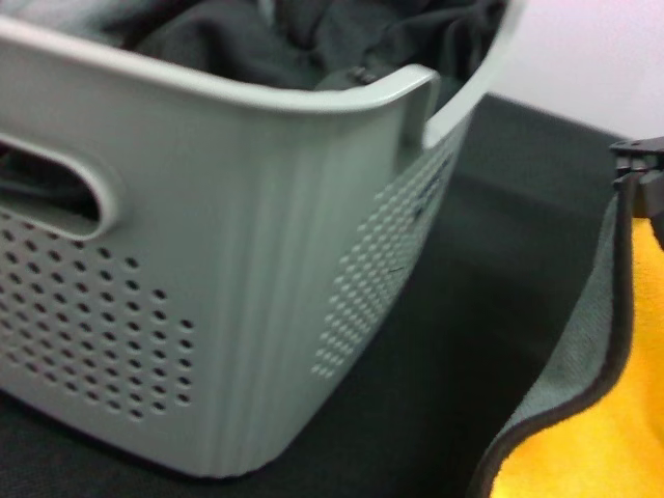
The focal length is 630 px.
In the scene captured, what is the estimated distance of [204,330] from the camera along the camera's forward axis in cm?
22.6

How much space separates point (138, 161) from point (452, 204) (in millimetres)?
395

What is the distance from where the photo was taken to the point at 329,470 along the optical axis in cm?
30.7

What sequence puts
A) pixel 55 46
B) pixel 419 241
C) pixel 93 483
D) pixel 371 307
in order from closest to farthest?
pixel 55 46
pixel 93 483
pixel 371 307
pixel 419 241

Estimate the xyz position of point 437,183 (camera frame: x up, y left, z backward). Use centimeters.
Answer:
(3.8, -6.2, -35.1)

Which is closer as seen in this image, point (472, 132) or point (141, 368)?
point (141, 368)

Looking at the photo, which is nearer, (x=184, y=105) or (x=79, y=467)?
(x=184, y=105)

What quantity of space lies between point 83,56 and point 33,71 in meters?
0.022

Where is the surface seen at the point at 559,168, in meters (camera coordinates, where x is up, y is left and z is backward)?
(0.086, -0.242, -0.658)

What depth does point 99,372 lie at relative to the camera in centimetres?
26.0

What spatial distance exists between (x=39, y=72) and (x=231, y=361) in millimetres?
116

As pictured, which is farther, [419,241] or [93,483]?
[419,241]

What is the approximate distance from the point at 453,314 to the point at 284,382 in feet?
0.645

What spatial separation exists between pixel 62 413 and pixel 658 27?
0.734 metres

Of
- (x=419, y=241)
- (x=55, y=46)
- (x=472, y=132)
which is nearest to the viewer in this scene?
(x=55, y=46)

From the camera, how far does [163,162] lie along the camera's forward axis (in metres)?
0.189

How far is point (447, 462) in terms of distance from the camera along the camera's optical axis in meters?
0.326

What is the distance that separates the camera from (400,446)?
328 millimetres

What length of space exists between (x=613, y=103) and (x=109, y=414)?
71.5 centimetres

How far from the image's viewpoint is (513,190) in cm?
59.5

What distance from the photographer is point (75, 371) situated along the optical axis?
0.266m

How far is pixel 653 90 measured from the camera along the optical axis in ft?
2.483

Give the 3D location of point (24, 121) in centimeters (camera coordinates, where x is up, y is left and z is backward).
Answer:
(4.0, 9.2, -19.5)
